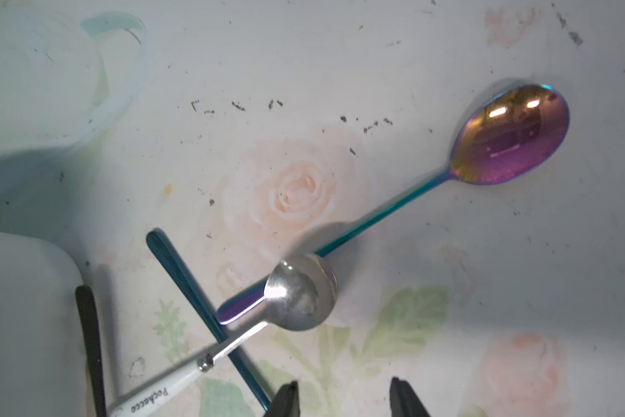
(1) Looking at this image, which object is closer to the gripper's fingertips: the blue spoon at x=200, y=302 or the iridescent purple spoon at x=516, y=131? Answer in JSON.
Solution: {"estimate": "blue spoon"}
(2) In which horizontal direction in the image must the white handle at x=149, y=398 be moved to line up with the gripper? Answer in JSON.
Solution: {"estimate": "right"}
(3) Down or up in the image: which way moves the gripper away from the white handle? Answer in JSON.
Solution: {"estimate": "up"}
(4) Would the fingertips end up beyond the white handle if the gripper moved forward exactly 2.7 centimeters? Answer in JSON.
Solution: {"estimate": false}
